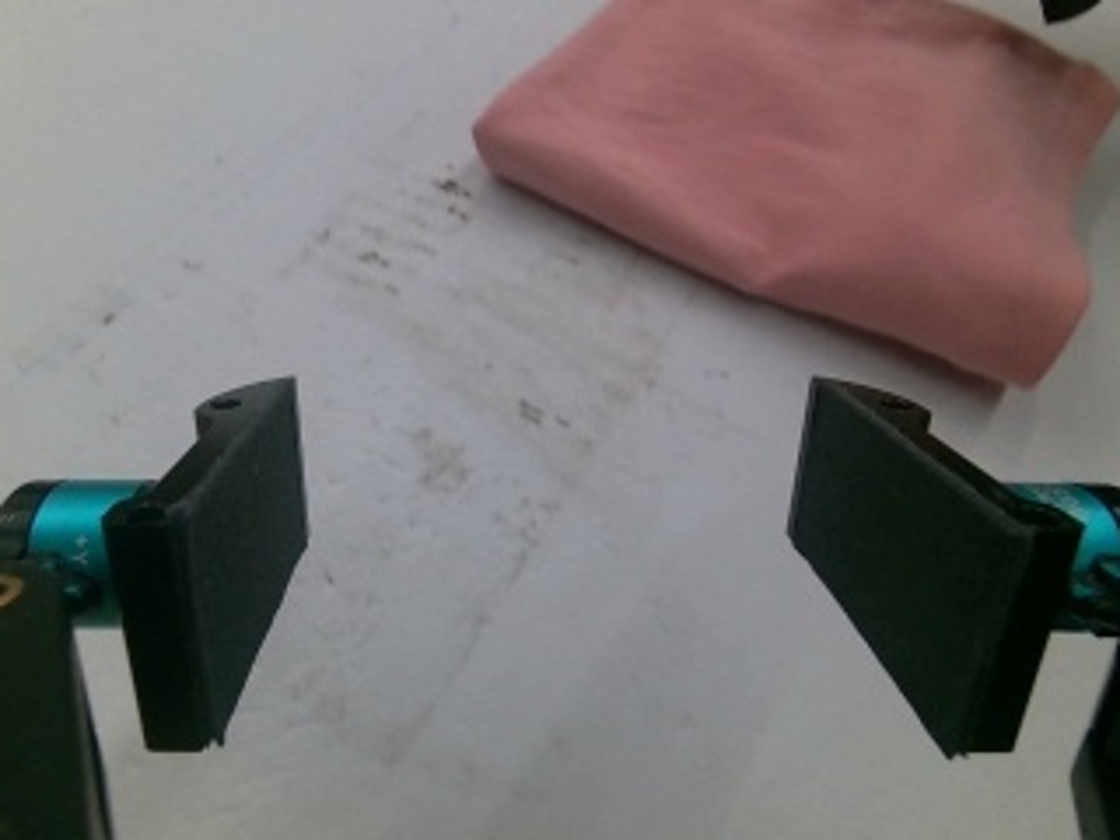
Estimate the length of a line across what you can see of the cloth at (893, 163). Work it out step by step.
Physical size ≈ 17.7 cm
Endpoints: (565, 43), (1071, 228)
Size in the image = √((1071 - 565)² + (228 - 43)²) = 539 px
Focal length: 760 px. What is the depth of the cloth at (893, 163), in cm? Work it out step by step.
Depth = focal length · physical size / size in the image = 760 · 17.7 / 539 = 25.0 cm
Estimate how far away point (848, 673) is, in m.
0.181
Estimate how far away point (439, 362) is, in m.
0.233
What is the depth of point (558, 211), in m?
0.273
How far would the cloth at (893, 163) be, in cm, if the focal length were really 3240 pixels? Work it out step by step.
Depth = focal length · physical size / size in the image = 3240 · 17.7 / 539 = 106.4 cm
